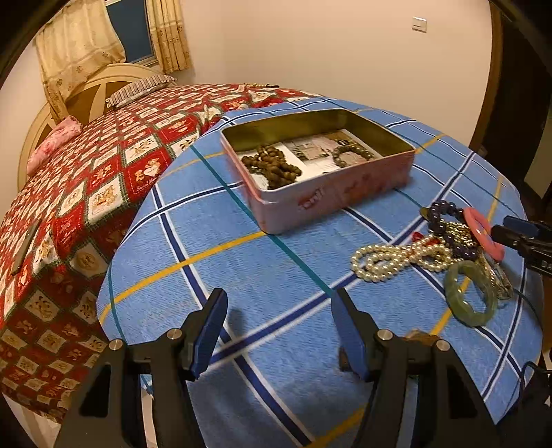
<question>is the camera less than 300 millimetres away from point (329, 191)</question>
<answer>Yes</answer>
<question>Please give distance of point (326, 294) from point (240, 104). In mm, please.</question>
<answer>483 millimetres or so.</answer>
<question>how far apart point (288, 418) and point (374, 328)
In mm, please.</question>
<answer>approx 72 millimetres</answer>
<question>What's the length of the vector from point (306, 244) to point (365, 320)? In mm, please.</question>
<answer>My estimate is 98 millimetres.</answer>
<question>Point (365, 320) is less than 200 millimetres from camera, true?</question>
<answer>Yes</answer>
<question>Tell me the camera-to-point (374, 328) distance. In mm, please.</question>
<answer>Depth: 78 millimetres.</answer>
